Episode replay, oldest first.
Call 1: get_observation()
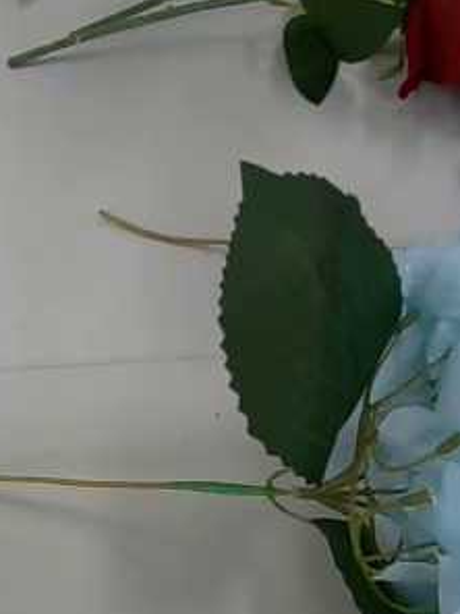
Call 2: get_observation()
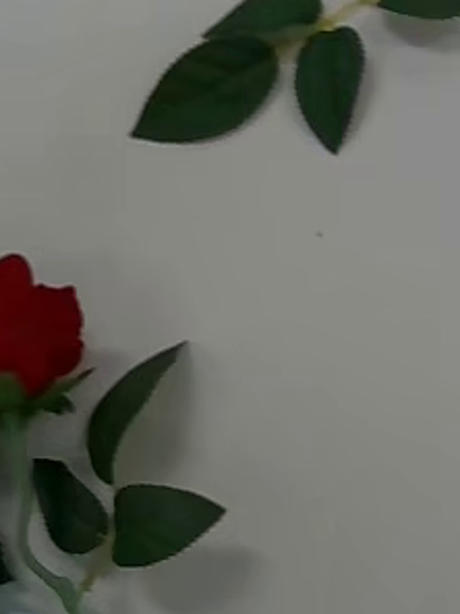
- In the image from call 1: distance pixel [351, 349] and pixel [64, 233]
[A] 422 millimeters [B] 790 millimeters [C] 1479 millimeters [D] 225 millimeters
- D
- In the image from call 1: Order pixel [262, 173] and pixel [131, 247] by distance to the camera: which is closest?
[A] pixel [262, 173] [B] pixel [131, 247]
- A
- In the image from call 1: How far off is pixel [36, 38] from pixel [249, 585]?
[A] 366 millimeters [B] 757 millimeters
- A
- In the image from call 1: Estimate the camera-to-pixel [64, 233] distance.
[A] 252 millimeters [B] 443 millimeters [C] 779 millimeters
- B
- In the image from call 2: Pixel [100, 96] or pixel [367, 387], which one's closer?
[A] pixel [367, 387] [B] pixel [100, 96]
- A
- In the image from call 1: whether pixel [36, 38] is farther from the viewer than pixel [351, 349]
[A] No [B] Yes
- B
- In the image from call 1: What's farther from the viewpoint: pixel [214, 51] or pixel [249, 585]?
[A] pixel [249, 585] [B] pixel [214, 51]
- B
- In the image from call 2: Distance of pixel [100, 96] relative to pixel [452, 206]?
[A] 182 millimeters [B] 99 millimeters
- A
